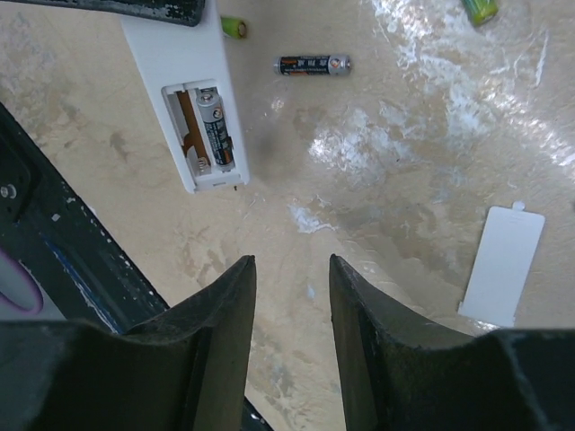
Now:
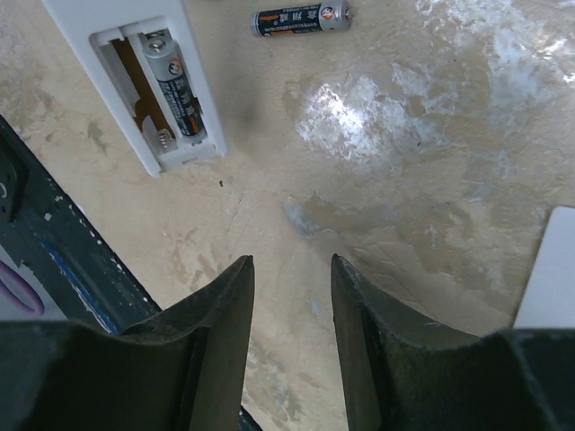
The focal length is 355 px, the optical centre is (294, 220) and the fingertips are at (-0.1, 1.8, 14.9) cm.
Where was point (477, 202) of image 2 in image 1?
[439, 203]
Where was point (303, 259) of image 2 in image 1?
[303, 250]
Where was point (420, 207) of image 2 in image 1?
[398, 208]
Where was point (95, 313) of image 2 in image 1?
[97, 309]
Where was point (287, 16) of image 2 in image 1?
[304, 62]
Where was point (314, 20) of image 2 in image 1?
[324, 66]
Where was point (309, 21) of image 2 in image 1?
[320, 67]
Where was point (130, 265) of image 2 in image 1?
[138, 261]
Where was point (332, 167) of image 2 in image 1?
[331, 176]
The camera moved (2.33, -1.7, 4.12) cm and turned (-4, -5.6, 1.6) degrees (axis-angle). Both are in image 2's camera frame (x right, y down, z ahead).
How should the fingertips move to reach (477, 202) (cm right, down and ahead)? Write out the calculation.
In image 1: (439, 203)
Lens distortion: small
Corrected for the turn = (439, 203) rotated by (4, 5.6, -1.6) degrees = (481, 172)
Shift in y = 172 - 202 = -30 px
Pixels from centre = 172 - 220 = -48 px
Depth = (focal length * move down - pixels from centre * move ahead) / shift = (355 * (-1.7) - (-48) * 4.12) / (-30) = (-603.5 - (-197.76)) / (-30) = -405.74 / (-30) = 13.5 cm
Right of the camera = (x - centre x) * depth / focal length = (477 - 294) * 13.5 / 355 = 7.0 cm
Down from the camera = (y - centre y) * depth / focal length = (202 - 220) * 13.5 / 355 = -0.7 cm
From the fingertips = (right, down, depth) - fingertips = (7.0, -0.7, 13.5) - (-0.1, 1.8, 14.9) = (7.1, -2.5, -1.4) cm
Between the fingers? no
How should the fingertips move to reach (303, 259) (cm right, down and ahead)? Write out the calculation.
In image 1: (303, 250)
Lens distortion: small
Corrected for the turn = (303, 250) rotated by (4, 5.6, -1.6) degrees = (338, 225)
Shift in x = 338 - 303 = 35 px
Pixels from centre = 338 - 294 = 44 px
Depth = (focal length * move right - pixels from centre * move ahead) / shift = (355 * 2.33 - 44 * 4.12) / 35 = (827.15 - 181.28) / 35 = 645.87 / 35 = 18.5 cm
Right of the camera = (x - centre x) * depth / focal length = (303 - 294) * 18.5 / 355 = 0.5 cm
Down from the camera = (y - centre y) * depth / focal length = (259 - 220) * 18.5 / 355 = 2.0 cm
From the fingertips = (right, down, depth) - fingertips = (0.5, 2.0, 18.5) - (-0.1, 1.8, 14.9) = (0.6, 0.2, 3.6) cm
Between the fingers? no
